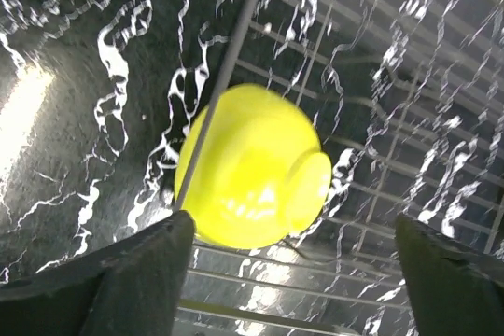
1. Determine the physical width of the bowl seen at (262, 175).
8 centimeters
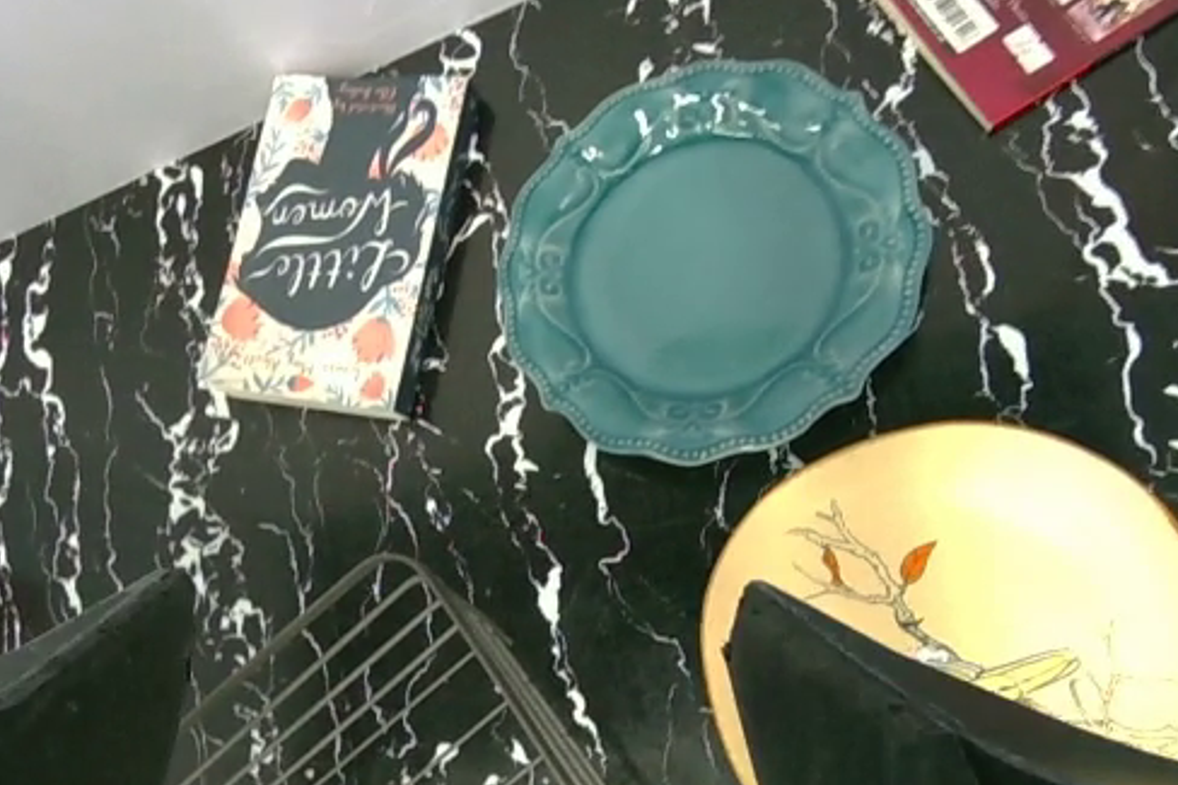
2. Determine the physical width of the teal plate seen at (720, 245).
20 centimeters
